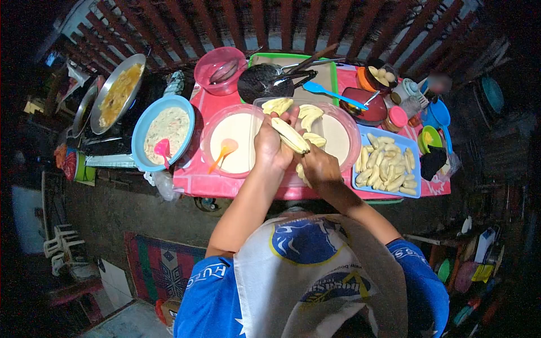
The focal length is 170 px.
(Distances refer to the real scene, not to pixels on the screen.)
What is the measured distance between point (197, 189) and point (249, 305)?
0.499m

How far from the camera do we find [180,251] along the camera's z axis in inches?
49.68

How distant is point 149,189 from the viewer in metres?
1.290

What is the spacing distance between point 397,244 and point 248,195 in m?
0.309

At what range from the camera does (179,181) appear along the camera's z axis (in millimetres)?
554

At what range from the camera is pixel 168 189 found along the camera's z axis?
1.911ft

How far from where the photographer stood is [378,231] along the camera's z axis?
11.42 inches

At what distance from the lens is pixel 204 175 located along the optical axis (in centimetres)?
57.0

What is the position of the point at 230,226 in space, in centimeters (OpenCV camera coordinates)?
(-8.2, 10.2, 29.1)

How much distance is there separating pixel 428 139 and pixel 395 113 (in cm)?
27.8

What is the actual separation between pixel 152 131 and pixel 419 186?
3.579ft

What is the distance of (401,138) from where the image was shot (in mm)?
581

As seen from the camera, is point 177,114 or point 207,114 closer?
point 177,114

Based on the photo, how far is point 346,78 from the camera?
0.640 meters

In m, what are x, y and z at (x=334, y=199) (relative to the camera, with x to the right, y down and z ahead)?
(0.107, 0.056, 0.309)

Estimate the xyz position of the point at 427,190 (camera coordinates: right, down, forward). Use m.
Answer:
(0.663, 0.093, 0.545)

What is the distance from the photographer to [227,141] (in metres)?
0.549

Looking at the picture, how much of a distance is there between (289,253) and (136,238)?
1.872m

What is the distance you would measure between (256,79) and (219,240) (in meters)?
0.586
